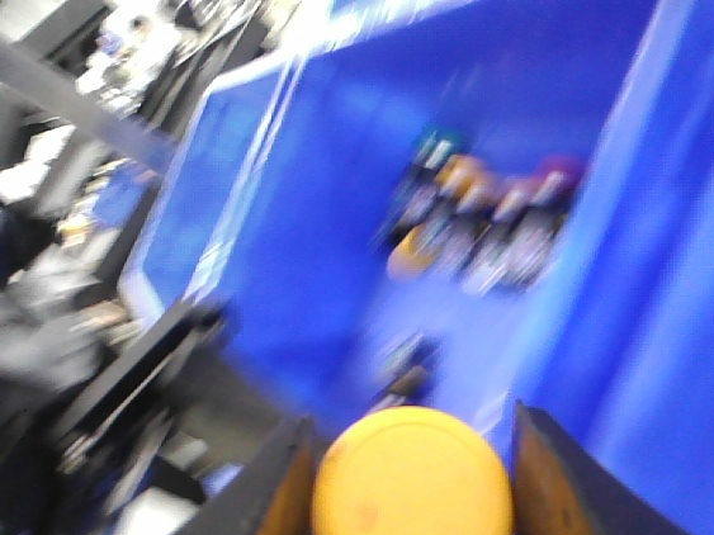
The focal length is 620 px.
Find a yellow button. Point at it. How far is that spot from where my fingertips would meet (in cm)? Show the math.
Where the fingertips would meet: pixel (414, 459), depth: about 11.7 cm
Yellow button: pixel (412, 507), depth: about 10.6 cm
Forward = object depth - fingertip depth = 10.6 - 11.7 = -1.1 cm
Right of the fingertips: about 0.0 cm
Down from the fingertips: about 0.5 cm
Distance = sqrt(forward^2 + right^2 + down^2) = sqrt((-1.1)^2 + 0.0^2 + 0.5^2) = 1.2 cm
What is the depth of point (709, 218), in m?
0.179
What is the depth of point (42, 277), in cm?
21.3
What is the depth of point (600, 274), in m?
0.220
